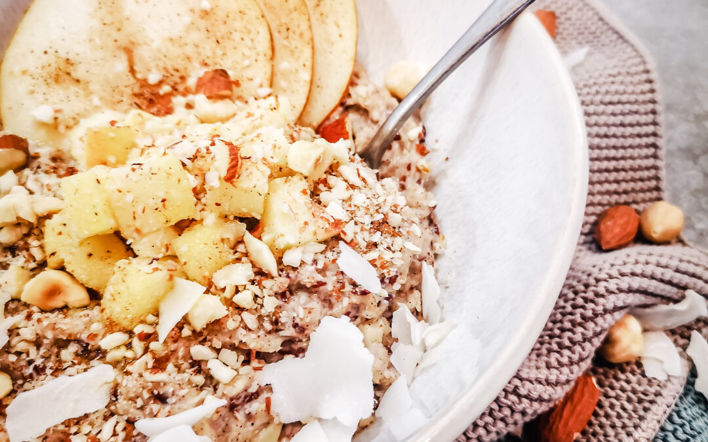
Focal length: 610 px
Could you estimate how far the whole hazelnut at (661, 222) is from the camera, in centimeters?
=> I'd estimate 20.8 centimeters.
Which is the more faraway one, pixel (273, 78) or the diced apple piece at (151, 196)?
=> Pixel (273, 78) is the more distant one.
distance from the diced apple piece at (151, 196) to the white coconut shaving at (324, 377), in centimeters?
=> Roughly 6.2 centimeters.
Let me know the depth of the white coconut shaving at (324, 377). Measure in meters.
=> 0.149 meters or so.
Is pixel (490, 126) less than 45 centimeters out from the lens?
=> yes
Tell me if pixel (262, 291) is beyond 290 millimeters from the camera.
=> no
